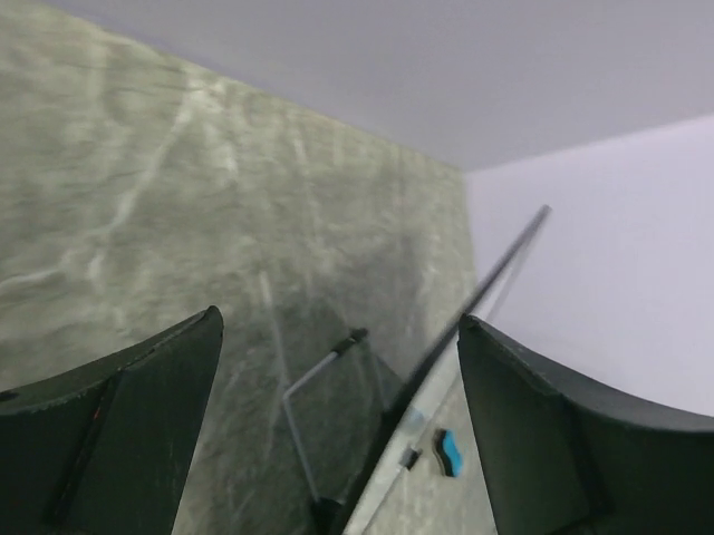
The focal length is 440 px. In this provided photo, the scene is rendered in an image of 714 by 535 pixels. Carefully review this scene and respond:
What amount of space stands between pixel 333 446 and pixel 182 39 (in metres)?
0.374

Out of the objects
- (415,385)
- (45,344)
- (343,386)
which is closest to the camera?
(415,385)

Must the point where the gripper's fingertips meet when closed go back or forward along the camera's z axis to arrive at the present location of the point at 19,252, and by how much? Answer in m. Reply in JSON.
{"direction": "forward", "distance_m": 0.074}

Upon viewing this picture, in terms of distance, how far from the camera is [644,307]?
0.815 metres

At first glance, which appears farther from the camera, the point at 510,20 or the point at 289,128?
the point at 289,128

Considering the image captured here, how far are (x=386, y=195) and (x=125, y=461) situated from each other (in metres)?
0.540

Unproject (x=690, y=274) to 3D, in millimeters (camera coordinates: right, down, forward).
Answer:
(601, 8, 775)

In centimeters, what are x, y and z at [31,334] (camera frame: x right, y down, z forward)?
(-16.8, 3.3, 22.4)

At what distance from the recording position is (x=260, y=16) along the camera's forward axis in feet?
0.986

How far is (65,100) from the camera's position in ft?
0.829

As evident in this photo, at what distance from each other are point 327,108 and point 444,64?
133mm

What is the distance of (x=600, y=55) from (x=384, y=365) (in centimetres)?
41.5

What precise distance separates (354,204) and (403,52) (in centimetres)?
18.6

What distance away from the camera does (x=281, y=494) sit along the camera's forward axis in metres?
0.361

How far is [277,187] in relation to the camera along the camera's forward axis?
0.405 meters

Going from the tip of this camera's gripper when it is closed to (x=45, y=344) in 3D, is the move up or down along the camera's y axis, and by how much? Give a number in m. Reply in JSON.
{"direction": "down", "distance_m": 0.022}

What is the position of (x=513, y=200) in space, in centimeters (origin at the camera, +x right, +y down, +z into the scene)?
(33.5, -14.9, 92.2)

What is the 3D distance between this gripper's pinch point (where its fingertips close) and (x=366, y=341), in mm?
364

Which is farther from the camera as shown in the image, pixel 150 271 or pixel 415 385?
pixel 150 271

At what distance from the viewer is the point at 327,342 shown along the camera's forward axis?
44.2 centimetres

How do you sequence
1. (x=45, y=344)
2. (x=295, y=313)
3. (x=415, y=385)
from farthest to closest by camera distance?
(x=295, y=313) → (x=45, y=344) → (x=415, y=385)

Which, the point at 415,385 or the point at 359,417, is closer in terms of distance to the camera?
the point at 415,385

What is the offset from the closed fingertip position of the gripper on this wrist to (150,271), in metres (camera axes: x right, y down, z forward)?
(-0.129, -0.017, 0.136)

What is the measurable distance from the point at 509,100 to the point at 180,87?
1.315 ft

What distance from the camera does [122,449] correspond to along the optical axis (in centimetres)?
8.7

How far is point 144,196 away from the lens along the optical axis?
28.9 centimetres

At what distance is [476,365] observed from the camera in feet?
0.409
